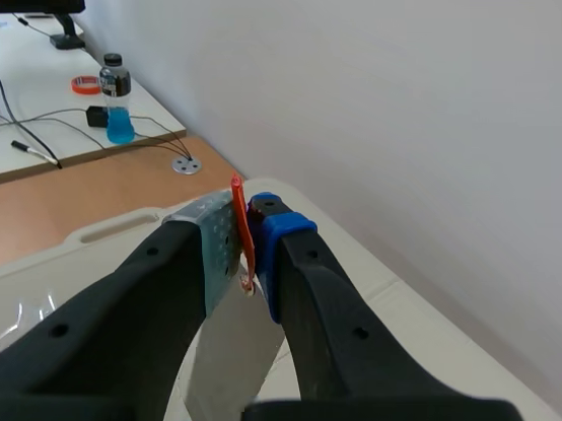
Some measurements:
What distance is pixel (176, 92) from the camera at (centimeters)? -> About 114.8 cm
What distance is pixel (444, 220) from the camera at (centimeters)? -> About 61.3 cm
What distance is pixel (168, 187) from the camera at (centimeters)? -> About 94.3 cm
What distance is pixel (339, 212) from the camera at (centimeters)? -> About 79.2 cm
What distance is pixel (333, 196) from the camera at (centimeters)? -> About 79.0 cm
What distance is pixel (503, 369) from the camera at (centimeters)? -> About 45.6 cm
